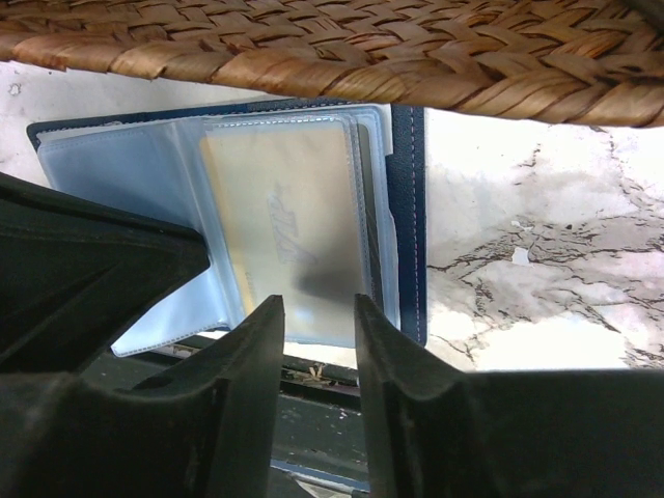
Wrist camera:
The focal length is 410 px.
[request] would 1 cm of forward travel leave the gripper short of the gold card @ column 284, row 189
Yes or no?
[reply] Yes.
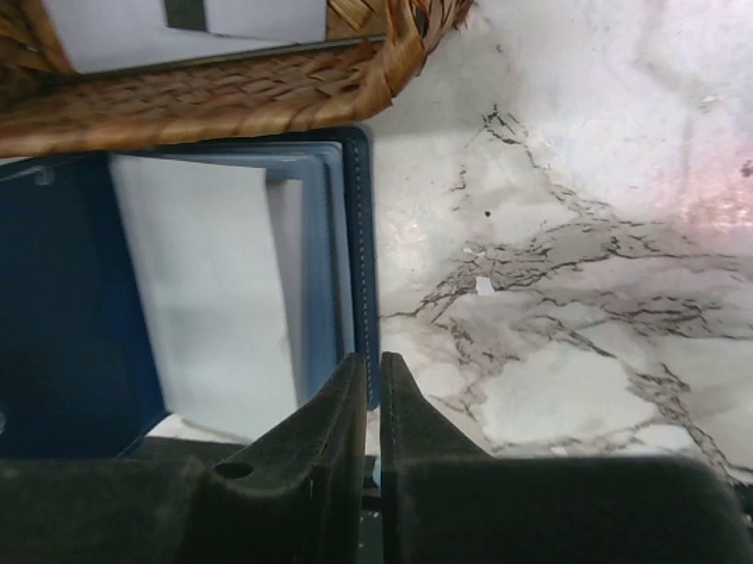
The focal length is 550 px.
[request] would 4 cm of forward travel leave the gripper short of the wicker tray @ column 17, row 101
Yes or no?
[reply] Yes.
